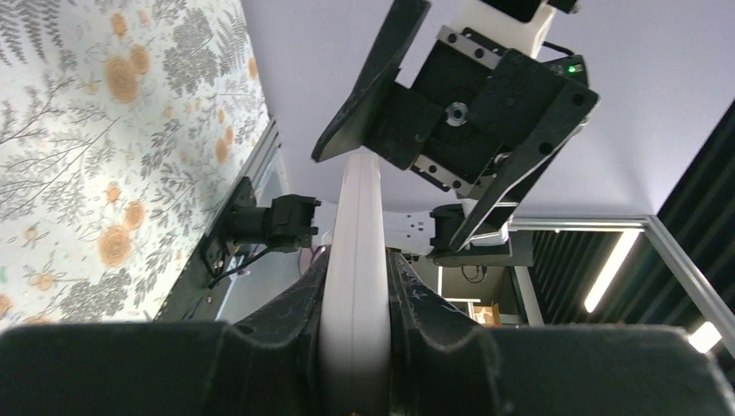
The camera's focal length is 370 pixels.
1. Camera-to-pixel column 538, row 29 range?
9.0 inches.
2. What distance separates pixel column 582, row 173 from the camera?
34.6 inches.
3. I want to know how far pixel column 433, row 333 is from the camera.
Maybe 2.9 inches.
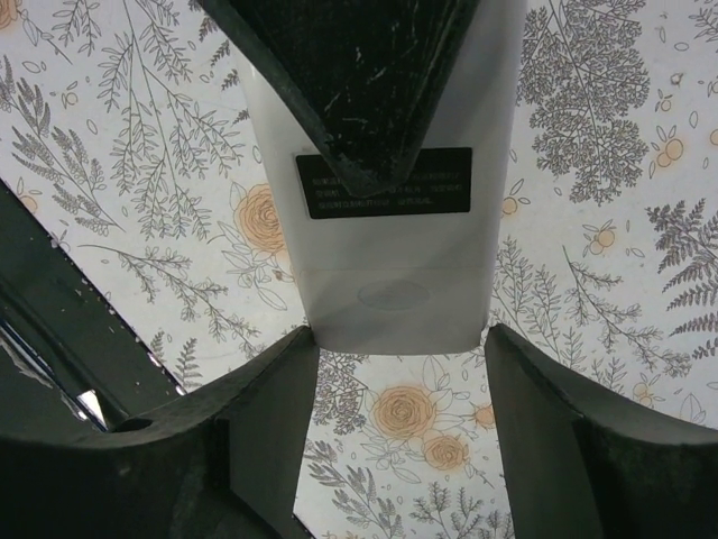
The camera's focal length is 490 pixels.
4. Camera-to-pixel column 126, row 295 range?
11.9 inches.
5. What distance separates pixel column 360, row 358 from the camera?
11.9 inches.
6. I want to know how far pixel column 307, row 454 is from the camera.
Maybe 12.8 inches.
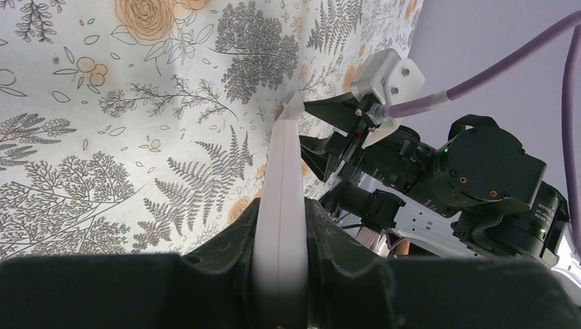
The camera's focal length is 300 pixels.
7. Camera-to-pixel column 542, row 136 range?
27.3 inches.
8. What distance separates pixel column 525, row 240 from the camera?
10.1 inches.
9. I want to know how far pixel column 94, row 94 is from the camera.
Maybe 6.9 inches.
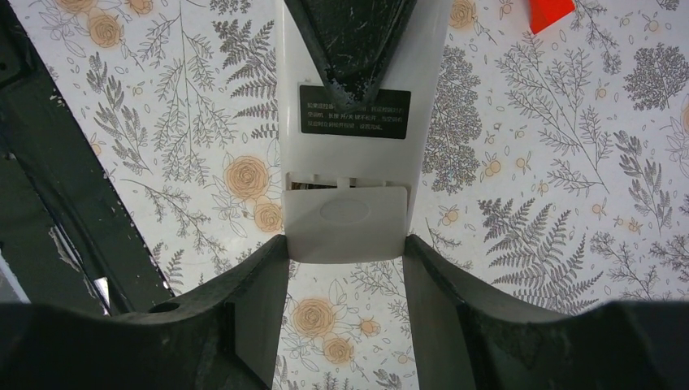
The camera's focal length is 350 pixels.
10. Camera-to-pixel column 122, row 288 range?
13.0 inches.
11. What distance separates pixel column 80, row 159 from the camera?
12.4 inches.
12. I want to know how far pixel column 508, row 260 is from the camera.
Maybe 13.2 inches.
